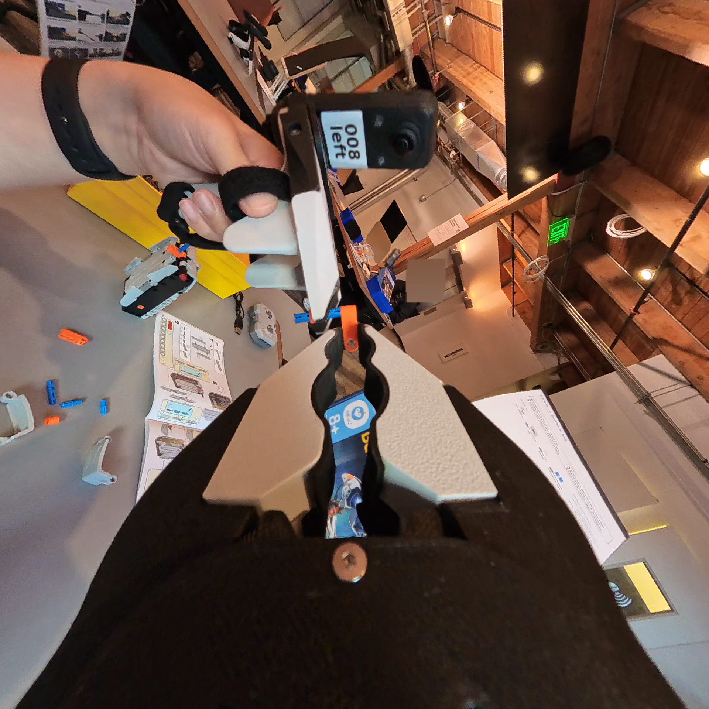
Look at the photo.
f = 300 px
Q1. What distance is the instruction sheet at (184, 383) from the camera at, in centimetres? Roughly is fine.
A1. 42 cm

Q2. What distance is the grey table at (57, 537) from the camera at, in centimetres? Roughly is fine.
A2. 25 cm

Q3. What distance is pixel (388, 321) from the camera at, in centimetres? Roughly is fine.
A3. 282 cm

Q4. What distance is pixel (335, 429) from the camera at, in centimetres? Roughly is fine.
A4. 47 cm

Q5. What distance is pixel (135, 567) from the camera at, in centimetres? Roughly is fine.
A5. 5 cm

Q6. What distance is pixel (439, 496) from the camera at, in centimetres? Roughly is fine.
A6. 6 cm

